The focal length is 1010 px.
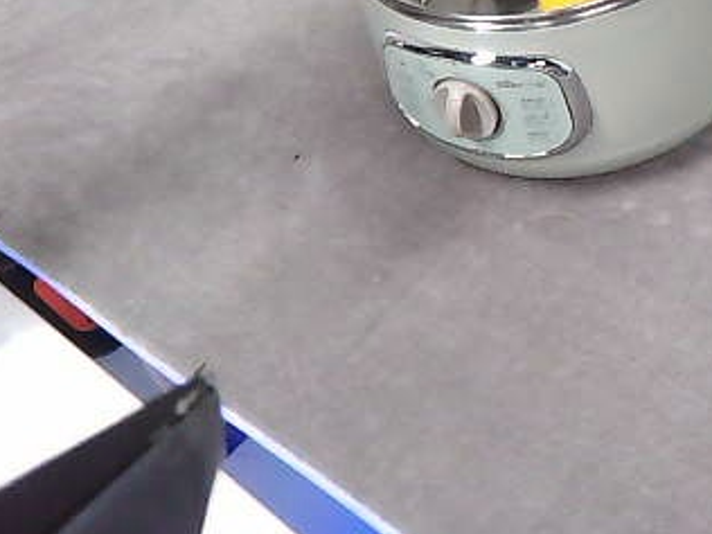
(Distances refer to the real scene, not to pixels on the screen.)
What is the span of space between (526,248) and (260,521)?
0.20 metres

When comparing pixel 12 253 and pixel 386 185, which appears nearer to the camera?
pixel 386 185

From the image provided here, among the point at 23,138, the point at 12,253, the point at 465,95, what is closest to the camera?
the point at 465,95

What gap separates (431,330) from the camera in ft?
1.83

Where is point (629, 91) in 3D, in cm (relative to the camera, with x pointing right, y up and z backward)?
(13.8, 8.9, -49.9)

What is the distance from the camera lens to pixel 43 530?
9.4 centimetres

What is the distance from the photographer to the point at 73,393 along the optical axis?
2.177ft

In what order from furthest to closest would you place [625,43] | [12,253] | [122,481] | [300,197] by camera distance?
[12,253], [300,197], [625,43], [122,481]

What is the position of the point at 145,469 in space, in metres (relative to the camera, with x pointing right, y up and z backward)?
(-0.021, -0.020, -0.109)

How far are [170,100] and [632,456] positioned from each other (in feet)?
1.40

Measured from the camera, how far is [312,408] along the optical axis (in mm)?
554

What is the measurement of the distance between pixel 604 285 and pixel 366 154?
0.19 metres

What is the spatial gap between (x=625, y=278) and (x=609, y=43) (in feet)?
0.43

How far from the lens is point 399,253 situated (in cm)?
59.5

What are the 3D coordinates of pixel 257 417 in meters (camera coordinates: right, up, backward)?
(-0.051, -0.080, -0.563)

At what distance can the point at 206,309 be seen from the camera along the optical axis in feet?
2.03

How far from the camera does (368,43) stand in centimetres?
70.9

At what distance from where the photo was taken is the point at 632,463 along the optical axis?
476 mm

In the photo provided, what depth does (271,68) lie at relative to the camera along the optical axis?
0.73 meters

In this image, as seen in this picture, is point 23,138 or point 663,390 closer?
point 663,390

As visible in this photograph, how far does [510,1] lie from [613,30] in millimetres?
162

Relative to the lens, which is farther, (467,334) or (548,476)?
(467,334)

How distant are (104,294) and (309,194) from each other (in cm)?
13.5
